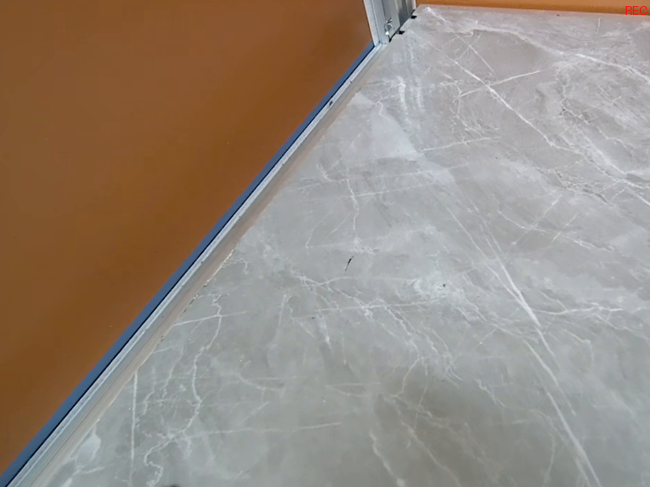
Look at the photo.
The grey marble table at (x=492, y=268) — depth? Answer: approx. 9.5 in
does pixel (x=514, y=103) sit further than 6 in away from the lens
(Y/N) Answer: Y
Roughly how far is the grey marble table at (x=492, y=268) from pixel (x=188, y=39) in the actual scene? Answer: approx. 10.0 in
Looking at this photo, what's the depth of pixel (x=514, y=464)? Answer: approx. 7.1 in
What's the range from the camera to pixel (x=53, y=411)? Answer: approx. 13.0 in
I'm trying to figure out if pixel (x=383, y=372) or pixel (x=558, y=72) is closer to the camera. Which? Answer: pixel (x=383, y=372)
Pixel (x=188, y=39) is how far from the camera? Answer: approx. 13.8 in
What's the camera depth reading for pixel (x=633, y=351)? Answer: approx. 7.4 in
